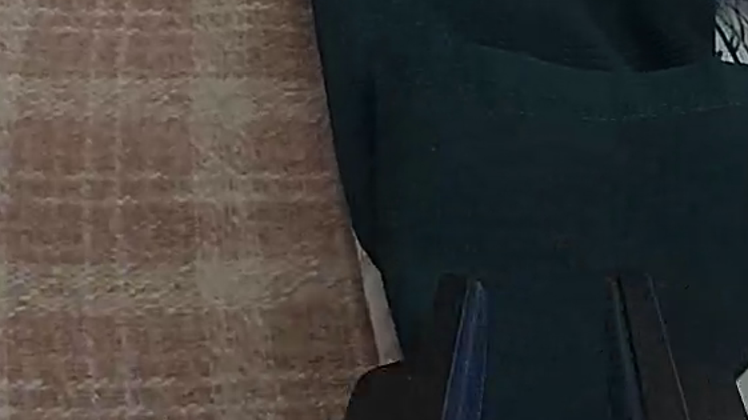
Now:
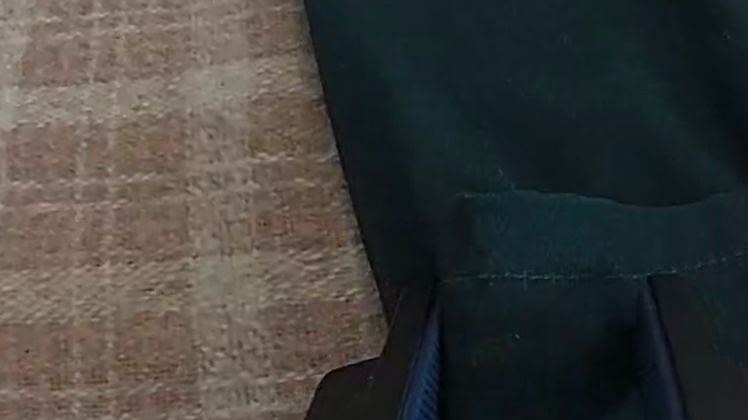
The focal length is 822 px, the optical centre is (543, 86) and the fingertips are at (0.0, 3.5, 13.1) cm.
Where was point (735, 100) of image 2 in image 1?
[640, 9]
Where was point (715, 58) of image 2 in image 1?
out of view
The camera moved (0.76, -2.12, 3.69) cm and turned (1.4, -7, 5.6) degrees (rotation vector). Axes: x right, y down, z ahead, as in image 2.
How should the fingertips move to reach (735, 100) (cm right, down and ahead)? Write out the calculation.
In image 1: (640, 9)
Lens distortion: small
Corrected for the turn = (640, 9) rotated by (-1.4, 7, -5.6) degrees = (736, 14)
Disparity in y = 14 - 100 = -86 px
Pixels from centre = 14 - 86 = -72 px
Depth = (focal length · move down - pixels from centre · move ahead) / disparity = (822 · (-2.12) - (-72) · 3.69) / (-86) = (-1742.64 - (-265.68)) / (-86) = -1476.96 / (-86) = 17.2 cm
Right of the camera = (x - centre x) · depth / focal length = (735 - 543) · 17.2 / 822 = 4.0 cm
Down from the camera = (y - centre y) · depth / focal length = (100 - 86) · 17.2 / 822 = 0.3 cm
Offset = (right, down, depth) - fingertips = (4.0, 0.3, 17.2) - (0.0, 3.5, 13.1) = (4.0, -3.2, 4.1) cm
Between the fingers? no
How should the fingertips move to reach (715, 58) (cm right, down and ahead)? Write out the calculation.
In image 1: out of view, so can't triangulate
Estimated depth ≈ 17.1 cm
Right of the camera = (x - centre x) · depth / focal length = (715 - 543) · 17.1 / 822 = 3.6 cm
Down from the camera = (y - centre y) · depth / focal length = (58 - 86) · 17.1 / 822 = -0.6 cm
Offset = (right, down, depth) - fingertips = (3.6, -0.6, 17.1) - (0.0, 3.5, 13.1) = (3.6, -4.1, 4.0) cm
Between the fingers? no
